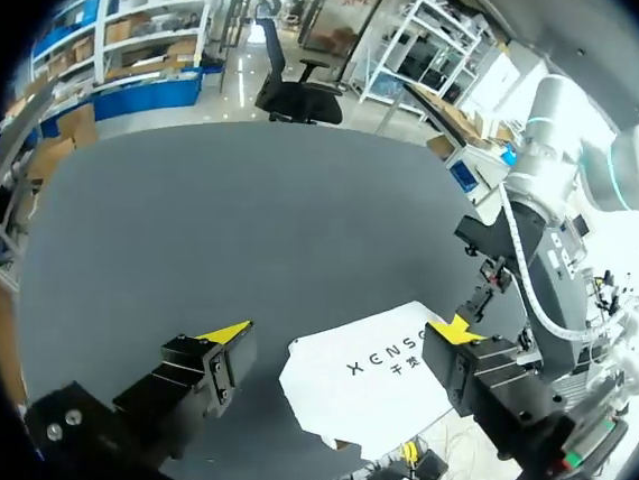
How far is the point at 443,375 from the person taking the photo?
81 mm

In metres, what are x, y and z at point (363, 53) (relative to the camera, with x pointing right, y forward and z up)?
(0.518, 2.347, 2.463)

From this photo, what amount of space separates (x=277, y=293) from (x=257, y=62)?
3.579 metres

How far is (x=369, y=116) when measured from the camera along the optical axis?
2478mm

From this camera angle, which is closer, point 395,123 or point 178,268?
point 178,268

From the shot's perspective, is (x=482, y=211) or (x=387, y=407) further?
(x=482, y=211)

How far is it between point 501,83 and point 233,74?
157.37 inches

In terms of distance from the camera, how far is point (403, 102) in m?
2.738

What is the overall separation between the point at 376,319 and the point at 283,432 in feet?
0.653

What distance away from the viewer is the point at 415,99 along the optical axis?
1.357 meters

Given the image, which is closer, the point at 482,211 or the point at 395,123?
the point at 482,211

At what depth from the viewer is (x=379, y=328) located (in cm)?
29.4

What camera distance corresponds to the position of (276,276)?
0.330 metres

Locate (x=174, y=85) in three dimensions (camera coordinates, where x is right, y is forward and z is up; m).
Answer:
(-1.287, 1.425, 1.326)

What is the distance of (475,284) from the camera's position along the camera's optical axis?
1.504 feet

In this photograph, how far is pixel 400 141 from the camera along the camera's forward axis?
690mm

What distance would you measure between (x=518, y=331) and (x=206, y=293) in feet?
2.381
